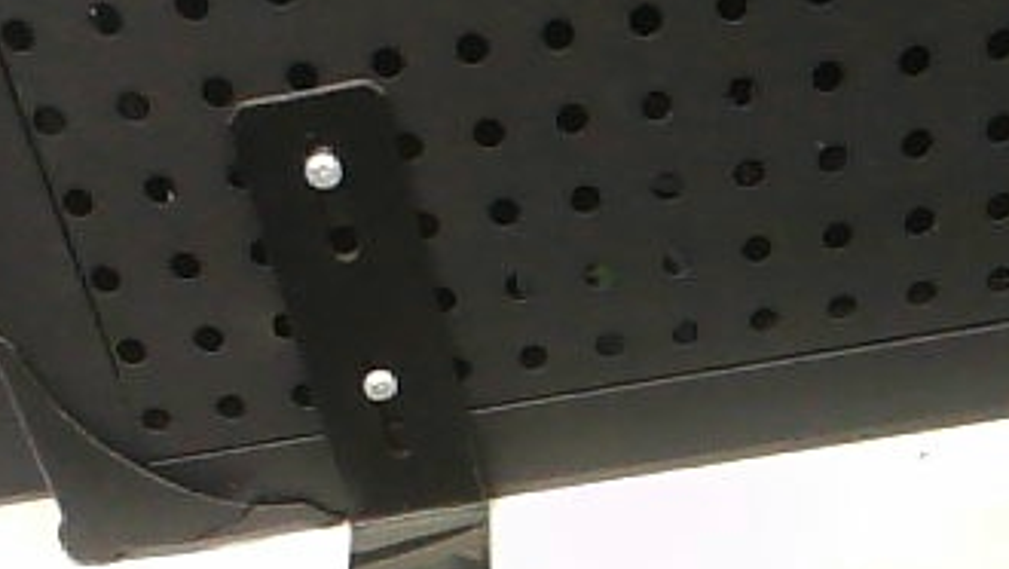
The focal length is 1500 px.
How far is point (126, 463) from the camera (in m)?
0.33
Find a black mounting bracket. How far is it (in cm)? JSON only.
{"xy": [316, 151], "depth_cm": 28.8}
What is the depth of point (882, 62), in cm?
28.5
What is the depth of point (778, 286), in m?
0.31
